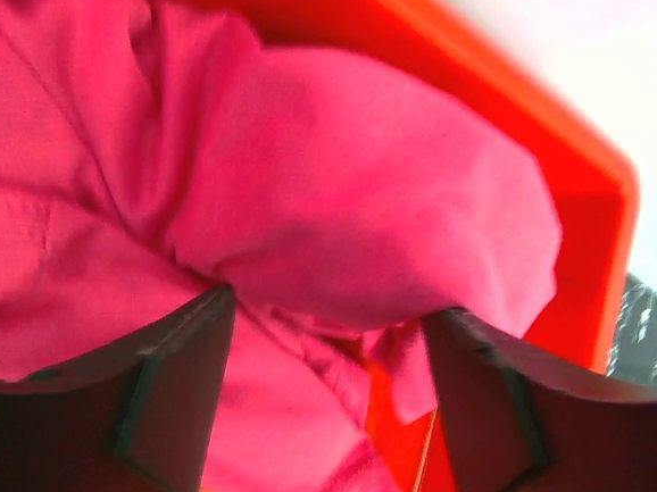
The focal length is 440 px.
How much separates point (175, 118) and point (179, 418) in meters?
0.083

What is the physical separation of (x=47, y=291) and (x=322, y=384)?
0.345ft

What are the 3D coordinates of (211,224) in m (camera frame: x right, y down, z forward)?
(-0.034, -0.006, 0.130)

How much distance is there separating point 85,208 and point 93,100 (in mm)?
31

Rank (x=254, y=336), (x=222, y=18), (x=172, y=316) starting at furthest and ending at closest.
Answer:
(x=254, y=336) → (x=222, y=18) → (x=172, y=316)

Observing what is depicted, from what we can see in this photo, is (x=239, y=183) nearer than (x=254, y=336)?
Yes

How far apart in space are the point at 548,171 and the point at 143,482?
191mm

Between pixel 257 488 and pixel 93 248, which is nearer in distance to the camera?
pixel 93 248

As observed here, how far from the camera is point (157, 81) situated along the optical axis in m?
0.134

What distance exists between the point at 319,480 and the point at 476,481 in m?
0.116

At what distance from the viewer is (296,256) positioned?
0.411ft

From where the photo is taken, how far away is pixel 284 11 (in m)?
0.140

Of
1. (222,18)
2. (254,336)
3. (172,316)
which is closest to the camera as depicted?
(172,316)

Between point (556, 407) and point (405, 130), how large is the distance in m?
0.084

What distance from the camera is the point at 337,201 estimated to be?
119 mm

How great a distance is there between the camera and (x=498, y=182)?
135 millimetres

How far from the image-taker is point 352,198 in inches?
4.71

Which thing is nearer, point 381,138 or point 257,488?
point 381,138

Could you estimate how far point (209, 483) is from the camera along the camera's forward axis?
16.6 centimetres

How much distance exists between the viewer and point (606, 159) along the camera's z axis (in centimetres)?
18.1

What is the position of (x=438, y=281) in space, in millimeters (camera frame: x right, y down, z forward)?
(29, 9, 116)

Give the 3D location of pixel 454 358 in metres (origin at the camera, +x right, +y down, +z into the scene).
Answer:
(0.032, 0.029, 0.114)

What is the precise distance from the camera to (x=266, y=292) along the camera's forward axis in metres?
0.134
